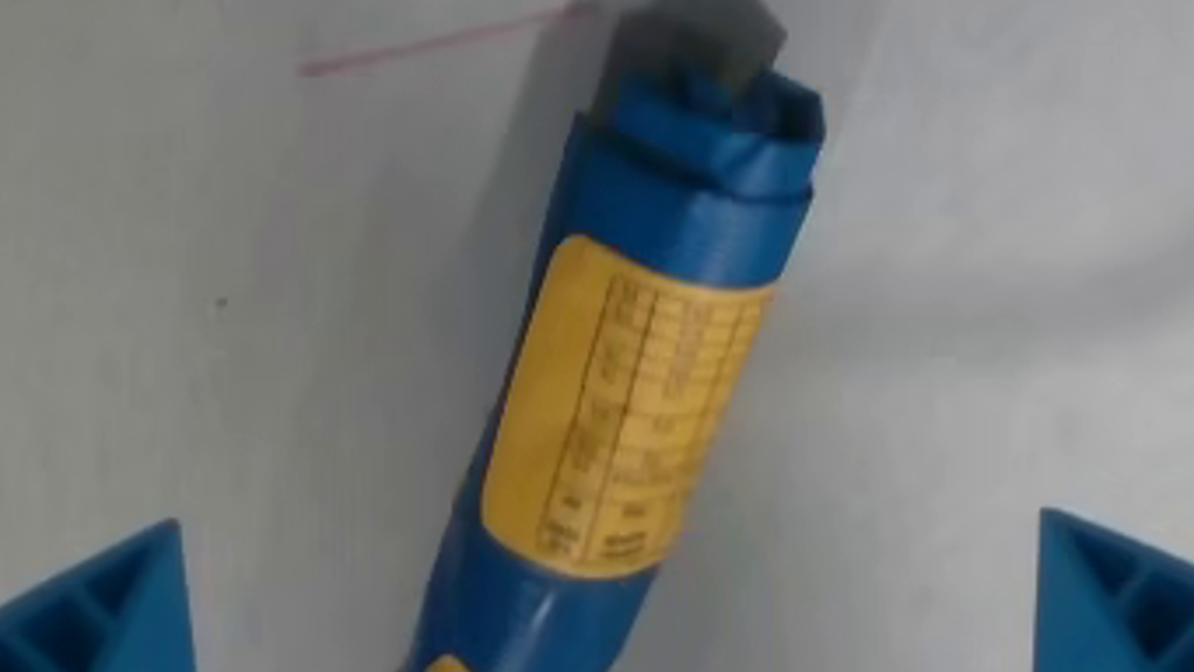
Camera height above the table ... 312 millimeters
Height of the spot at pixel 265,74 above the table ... 0 millimeters
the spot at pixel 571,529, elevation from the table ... 35 millimeters
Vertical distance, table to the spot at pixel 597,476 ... 36 millimeters
